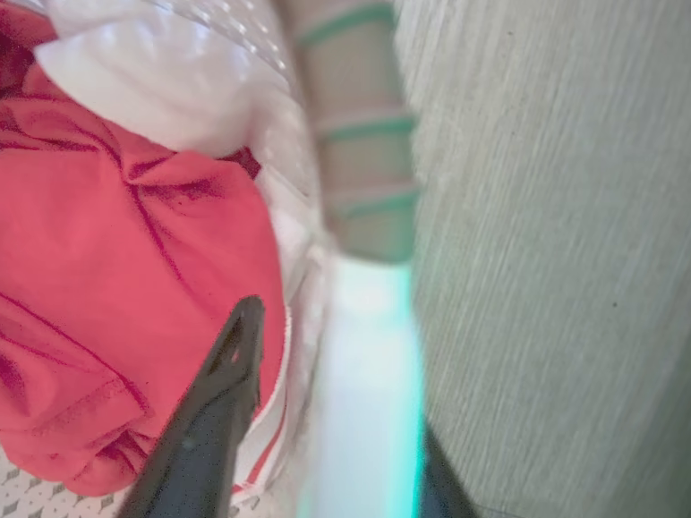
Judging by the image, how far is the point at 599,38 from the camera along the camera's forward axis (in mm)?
186

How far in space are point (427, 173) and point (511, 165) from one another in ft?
0.115

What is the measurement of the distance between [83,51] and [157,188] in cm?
5.3

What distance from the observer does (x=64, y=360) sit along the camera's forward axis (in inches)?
6.54

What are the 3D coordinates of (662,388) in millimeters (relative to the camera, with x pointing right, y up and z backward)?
(140, -57, -212)

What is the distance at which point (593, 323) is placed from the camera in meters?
0.203

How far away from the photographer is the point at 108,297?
16.1cm

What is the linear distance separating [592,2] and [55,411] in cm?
27.0

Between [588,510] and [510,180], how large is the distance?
6.67 inches

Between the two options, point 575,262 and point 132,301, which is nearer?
point 132,301

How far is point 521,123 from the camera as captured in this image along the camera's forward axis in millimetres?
194

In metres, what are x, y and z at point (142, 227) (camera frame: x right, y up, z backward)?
(-0.077, 0.012, -0.161)

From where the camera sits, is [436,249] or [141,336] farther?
[436,249]

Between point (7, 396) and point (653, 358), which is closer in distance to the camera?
point (7, 396)

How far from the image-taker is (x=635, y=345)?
20.4 centimetres

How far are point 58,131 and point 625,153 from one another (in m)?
0.228

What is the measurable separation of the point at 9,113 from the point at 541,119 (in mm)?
218

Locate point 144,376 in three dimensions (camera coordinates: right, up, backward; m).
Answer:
(-0.082, -0.048, -0.173)

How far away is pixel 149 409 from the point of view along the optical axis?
0.177m

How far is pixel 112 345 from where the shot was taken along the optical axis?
0.168 m

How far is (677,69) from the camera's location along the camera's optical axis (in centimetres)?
18.4
